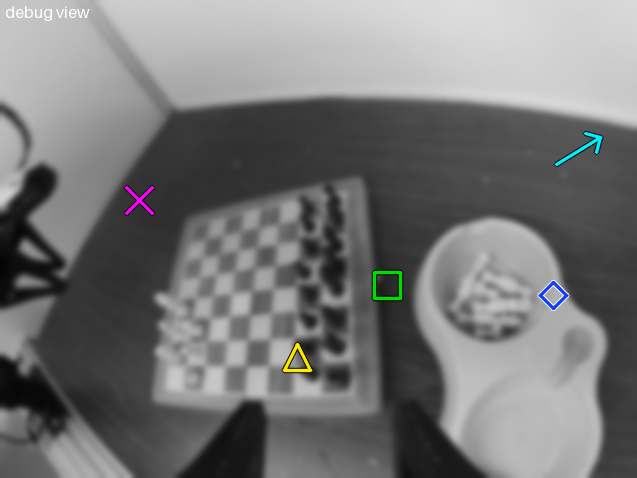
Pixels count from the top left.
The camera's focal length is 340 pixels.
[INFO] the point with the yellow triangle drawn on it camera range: 0.339 m
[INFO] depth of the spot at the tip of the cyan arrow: 0.373 m
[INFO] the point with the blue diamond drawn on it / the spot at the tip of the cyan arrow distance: 0.309 m
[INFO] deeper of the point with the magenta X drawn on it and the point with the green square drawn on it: the point with the magenta X drawn on it
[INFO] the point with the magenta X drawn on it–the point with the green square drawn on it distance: 0.548 m
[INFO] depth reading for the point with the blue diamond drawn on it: 0.258 m
